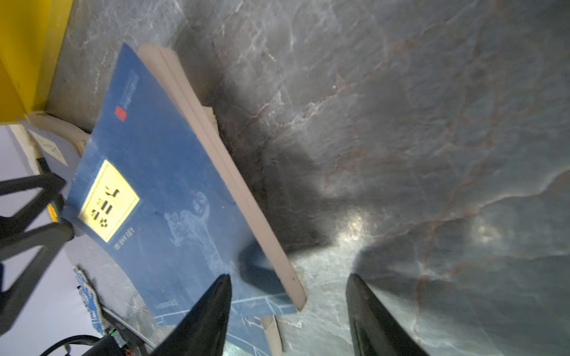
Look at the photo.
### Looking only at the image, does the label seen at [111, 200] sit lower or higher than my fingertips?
The label seen at [111, 200] is higher in the image.

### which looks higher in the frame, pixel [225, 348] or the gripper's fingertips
In the frame, the gripper's fingertips appear higher than pixel [225, 348].

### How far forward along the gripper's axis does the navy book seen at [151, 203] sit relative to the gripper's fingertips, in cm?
The navy book seen at [151, 203]: 3.7 cm.

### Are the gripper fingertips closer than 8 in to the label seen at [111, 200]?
yes

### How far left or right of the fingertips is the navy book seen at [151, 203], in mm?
Around 80 mm to the left.

